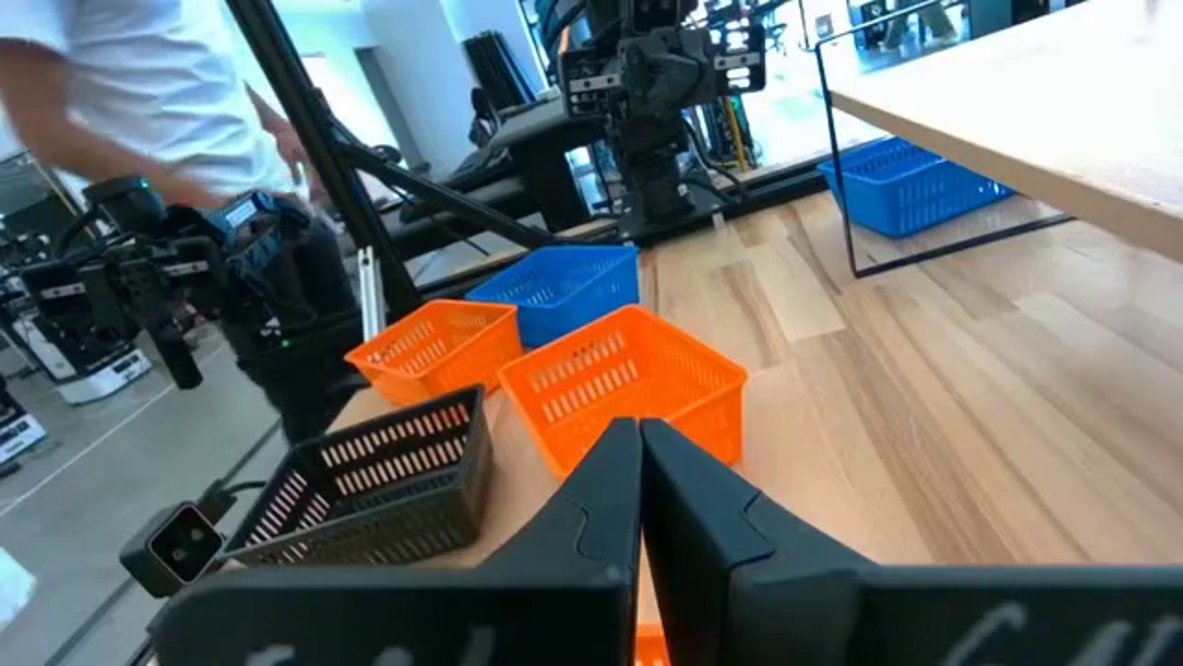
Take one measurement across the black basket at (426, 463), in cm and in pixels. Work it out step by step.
True span ~ 16.2 cm
Edges: (228, 545), (490, 458)
Span in the image = sqrt((490 - 228)**2 + (545 - 458)**2) = 276 px
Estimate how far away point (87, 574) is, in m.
2.095
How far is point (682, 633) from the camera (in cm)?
7.6
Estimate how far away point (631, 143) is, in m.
0.675
